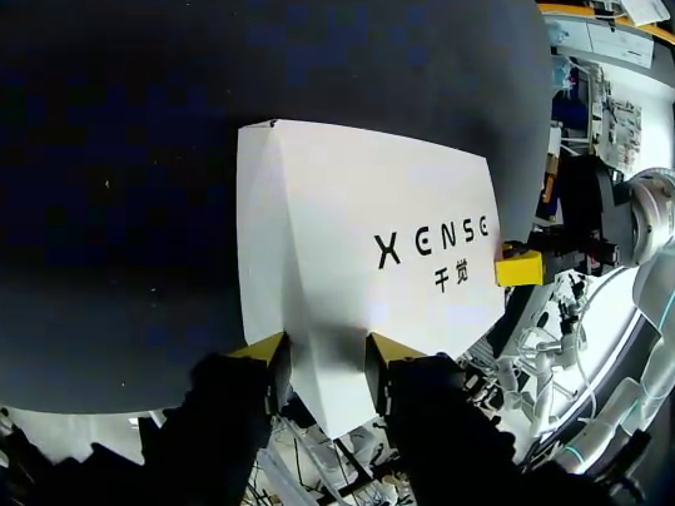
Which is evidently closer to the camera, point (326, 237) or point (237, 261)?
point (326, 237)

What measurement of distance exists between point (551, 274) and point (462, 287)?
8.4cm

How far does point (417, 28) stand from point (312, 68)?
0.11m

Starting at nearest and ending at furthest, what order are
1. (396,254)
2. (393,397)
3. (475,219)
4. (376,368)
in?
(393,397)
(376,368)
(396,254)
(475,219)

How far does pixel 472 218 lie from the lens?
0.547ft

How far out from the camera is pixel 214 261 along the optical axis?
14.2 centimetres

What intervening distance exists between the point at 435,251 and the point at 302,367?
91 millimetres

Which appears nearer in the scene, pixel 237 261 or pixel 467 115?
pixel 237 261

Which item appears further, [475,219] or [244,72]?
[475,219]

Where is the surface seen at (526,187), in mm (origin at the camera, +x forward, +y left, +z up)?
(404, -367, 121)

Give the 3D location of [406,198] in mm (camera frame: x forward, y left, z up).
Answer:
(126, -34, 27)

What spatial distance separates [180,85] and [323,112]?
0.276 ft

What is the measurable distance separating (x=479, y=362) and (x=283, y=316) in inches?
81.08

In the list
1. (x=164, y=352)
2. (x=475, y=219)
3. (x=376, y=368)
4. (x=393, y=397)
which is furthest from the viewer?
(x=475, y=219)

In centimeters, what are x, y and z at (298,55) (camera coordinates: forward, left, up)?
(11.8, 2.1, 11.1)

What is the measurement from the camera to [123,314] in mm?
118

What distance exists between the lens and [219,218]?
0.441 feet

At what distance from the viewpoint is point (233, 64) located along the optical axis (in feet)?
0.34

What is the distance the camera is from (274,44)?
10.8cm

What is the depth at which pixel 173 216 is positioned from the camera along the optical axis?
11.9 cm

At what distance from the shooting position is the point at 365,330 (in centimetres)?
11.2

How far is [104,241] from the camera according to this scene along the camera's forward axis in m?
0.10

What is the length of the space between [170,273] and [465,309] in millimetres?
185
